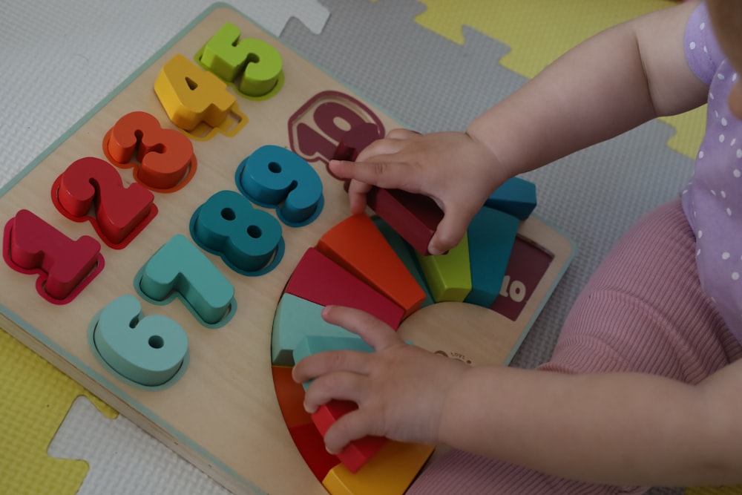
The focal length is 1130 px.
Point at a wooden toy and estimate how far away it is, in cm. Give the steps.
Pixel: (339, 288)
Edges: (296, 269), (401, 316)
Size in the image = sqrt((401 - 296)^2 + (316 - 269)^2) = 115 px
Real size: about 6.2 cm
Depth = focal length * real size / size in the image = 1130 * 6.2 / 115 = 60.9 cm
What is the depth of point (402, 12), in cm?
79.8
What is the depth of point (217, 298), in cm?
57.4
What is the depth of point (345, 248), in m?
0.619
